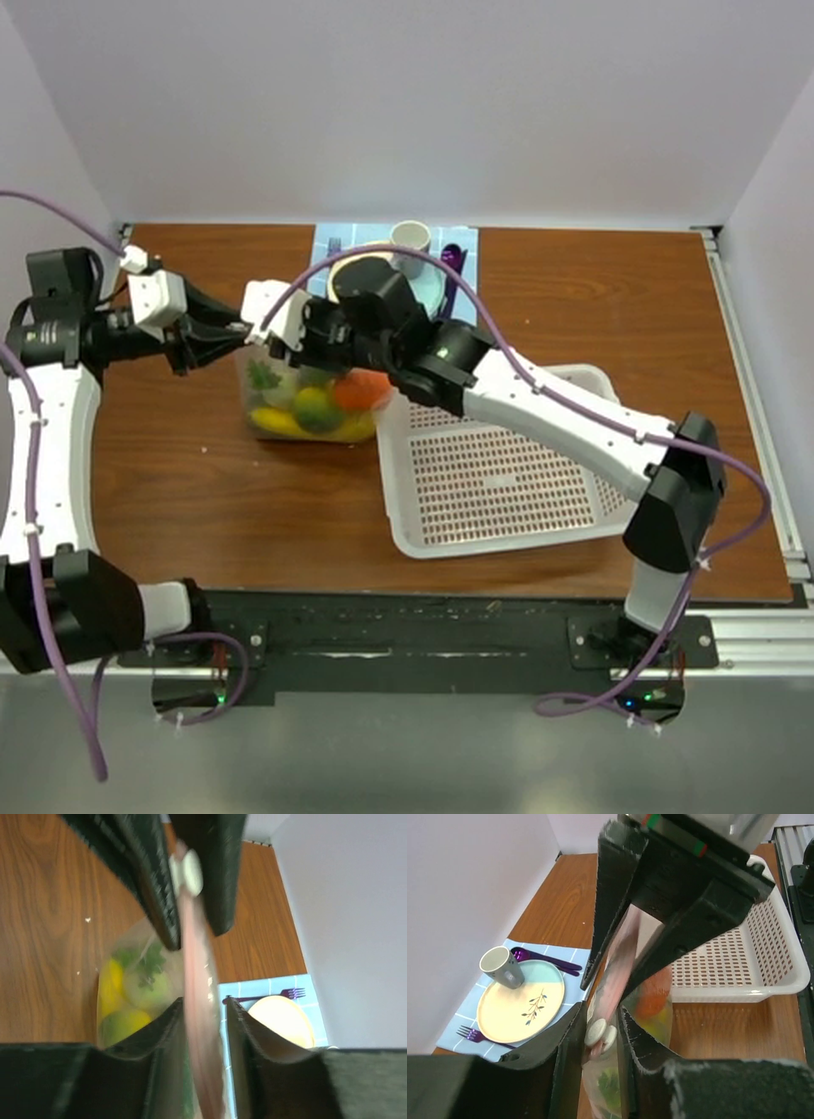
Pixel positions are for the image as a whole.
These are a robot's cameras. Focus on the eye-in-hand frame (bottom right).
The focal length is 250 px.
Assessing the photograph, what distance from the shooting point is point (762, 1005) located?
442 millimetres

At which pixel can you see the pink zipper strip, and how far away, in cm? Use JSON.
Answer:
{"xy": [620, 973], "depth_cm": 16.3}

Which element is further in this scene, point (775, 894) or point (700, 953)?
point (700, 953)

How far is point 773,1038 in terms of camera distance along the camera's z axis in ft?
1.336

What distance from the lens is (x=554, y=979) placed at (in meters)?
0.568

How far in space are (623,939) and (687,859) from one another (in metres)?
0.073

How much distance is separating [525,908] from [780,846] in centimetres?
76.4

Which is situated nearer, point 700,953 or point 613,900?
point 613,900

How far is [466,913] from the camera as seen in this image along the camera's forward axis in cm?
59.8

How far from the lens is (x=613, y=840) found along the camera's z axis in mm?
104

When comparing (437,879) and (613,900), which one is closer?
(613,900)

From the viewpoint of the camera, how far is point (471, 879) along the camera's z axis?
1.981ft

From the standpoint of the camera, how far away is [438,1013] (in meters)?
0.549

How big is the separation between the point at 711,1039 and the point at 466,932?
1.957ft

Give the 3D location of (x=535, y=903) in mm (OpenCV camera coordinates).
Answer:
(-250, -204, 778)

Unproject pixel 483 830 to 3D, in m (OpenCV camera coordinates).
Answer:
(-0.335, -0.354, 0.626)

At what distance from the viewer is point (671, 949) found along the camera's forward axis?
0.466ft

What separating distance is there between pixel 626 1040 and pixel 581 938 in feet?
1.867
